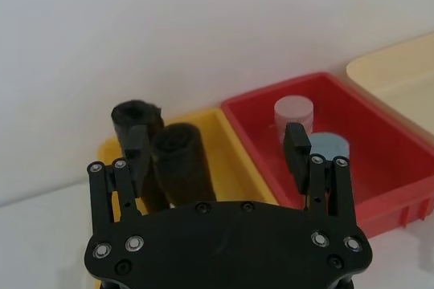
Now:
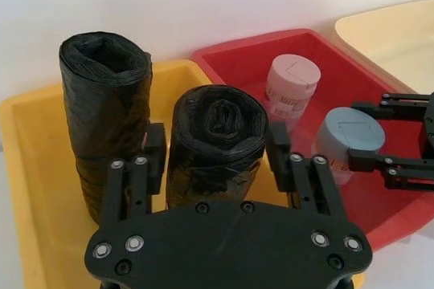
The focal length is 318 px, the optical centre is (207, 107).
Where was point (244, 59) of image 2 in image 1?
[265, 103]
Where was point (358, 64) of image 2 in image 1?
[360, 96]
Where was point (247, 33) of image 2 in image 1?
[265, 83]
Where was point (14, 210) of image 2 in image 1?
hidden
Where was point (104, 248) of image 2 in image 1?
on the gripper
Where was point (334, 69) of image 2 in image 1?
[345, 103]
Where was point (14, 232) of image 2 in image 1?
hidden
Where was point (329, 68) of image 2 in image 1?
[341, 102]
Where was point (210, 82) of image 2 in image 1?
[230, 123]
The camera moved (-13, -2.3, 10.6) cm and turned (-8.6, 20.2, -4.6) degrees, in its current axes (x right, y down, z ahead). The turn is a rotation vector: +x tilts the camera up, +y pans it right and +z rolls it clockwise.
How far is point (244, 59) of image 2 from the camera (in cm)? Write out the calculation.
Match in image 1: (265, 103)
Lens distortion: small
Corrected for the turn = (265, 103) rotated by (8.6, -20.2, 4.6) degrees = (154, 55)
Disparity in x = 154 - 244 = -90 px
Pixels from centre = 154 - 207 = -53 px
Depth = (focal length × move right - pixels from centre × move ahead) / disparity = (318 × (-13) - (-53) × 10.6) / (-90) = (-4134 - (-561.8)) / (-90) = -3572.2 / (-90) = 39.7 cm
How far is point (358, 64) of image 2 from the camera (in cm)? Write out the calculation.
Match in image 1: (360, 96)
Lens distortion: small
Corrected for the turn = (360, 96) rotated by (8.6, -20.2, 4.6) degrees = (241, 58)
Disparity in x = 241 - 358 = -117 px
Pixels from centre = 241 - 207 = 34 px
Depth = (focal length × move right - pixels from centre × move ahead) / disparity = (318 × (-13) - 34 × 10.6) / (-117) = (-4134 - 360.4) / (-117) = -4494.4 / (-117) = 38.4 cm
